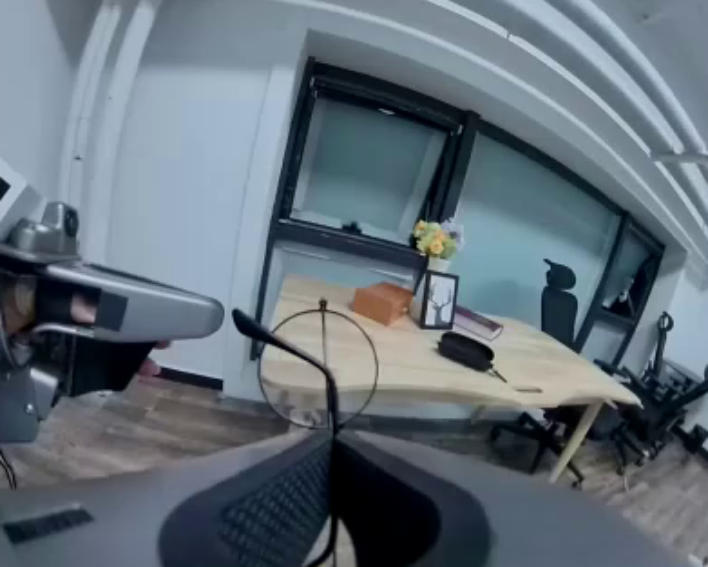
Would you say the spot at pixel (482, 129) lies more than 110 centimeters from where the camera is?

Yes

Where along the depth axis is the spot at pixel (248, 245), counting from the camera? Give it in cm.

112.4 centimeters

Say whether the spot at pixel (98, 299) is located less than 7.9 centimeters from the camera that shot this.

No

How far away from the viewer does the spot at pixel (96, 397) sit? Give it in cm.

94.6 centimeters

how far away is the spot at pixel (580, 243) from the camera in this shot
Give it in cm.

184.5 centimeters

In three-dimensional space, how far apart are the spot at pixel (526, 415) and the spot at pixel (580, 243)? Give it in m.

1.404 meters

